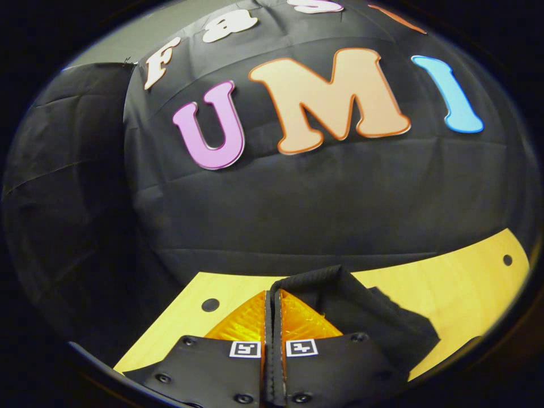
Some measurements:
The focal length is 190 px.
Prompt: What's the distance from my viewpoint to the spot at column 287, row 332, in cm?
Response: 7.5 cm

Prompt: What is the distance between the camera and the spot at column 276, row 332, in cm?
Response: 7.5 cm

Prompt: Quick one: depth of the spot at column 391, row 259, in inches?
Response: 18.5 in

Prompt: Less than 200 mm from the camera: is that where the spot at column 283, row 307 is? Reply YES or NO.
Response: YES

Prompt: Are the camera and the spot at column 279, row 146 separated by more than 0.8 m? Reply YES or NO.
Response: NO

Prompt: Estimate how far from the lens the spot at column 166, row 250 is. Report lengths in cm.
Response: 83.2 cm

